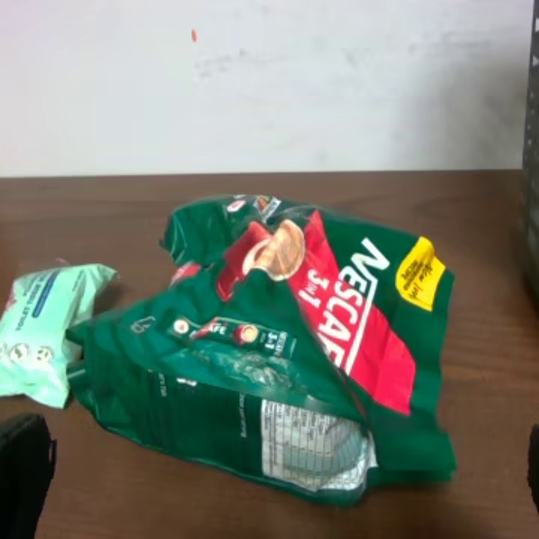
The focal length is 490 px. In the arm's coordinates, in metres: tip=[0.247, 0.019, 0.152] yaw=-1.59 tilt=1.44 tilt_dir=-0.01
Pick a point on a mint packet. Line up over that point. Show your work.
Mint packet: pixel (20, 367)
Going straight down, the gripper lands: below the image
Offset right in the image ≈ -0.192 m
Offset up in the image ≈ 0.174 m
Image right, in the arm's axes = (cos(yaw), sin(yaw)) = (cos(-1.59), sin(-1.59)) = (-0.019, -1.000)
Image up, in the arm's axes = (-sin(yaw), cos(yaw)) = (1.000, -0.019)
Move = offset right · image right + offset up · image up = -0.192 · (-0.019, -1.000) + 0.174 · (1.000, -0.019) = (0.178, 0.189) m
New position = tip + move = (0.247, 0.019) + (0.178, 0.189) = (0.425, 0.208) m
Length of the move = √(0.178² + 0.189²) = 0.260 m
Already lined up (within 0.02 m)? 0.260 ≥ 0.02, so no
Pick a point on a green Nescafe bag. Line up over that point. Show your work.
Green Nescafe bag: pixel (262, 373)
Going straight down, the gripper lands: below the image
Offset right in the image ≈ -0.019 m
Offset up in the image ≈ 0.107 m
Image right, in the arm's axes = (cos(yaw), sin(yaw)) = (cos(-1.59), sin(-1.59)) = (-0.019, -1.000)
Image up, in the arm's axes = (-sin(yaw), cos(yaw)) = (1.000, -0.019)
Move = offset right · image right + offset up · image up = -0.019 · (-0.019, -1.000) + 0.107 · (1.000, -0.019) = (0.107, 0.017) m
New position = tip + move = (0.247, 0.019) + (0.107, 0.017) = (0.354, 0.036) m
Length of the move = √(0.107² + 0.017²) = 0.108 m
Already lined up (within 0.02 m)? 0.108 ≥ 0.02, so no
